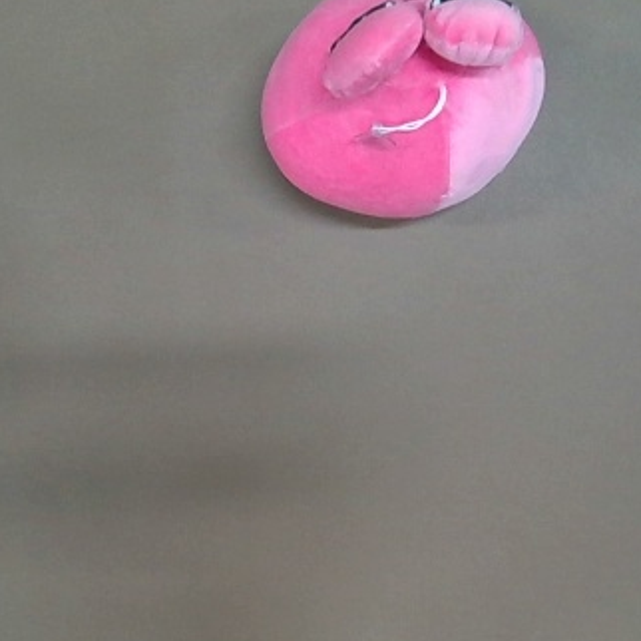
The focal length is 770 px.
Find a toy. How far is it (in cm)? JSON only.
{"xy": [405, 88], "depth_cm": 44.6}
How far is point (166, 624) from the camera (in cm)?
68.4
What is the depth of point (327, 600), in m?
0.67
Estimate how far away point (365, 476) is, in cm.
64.9
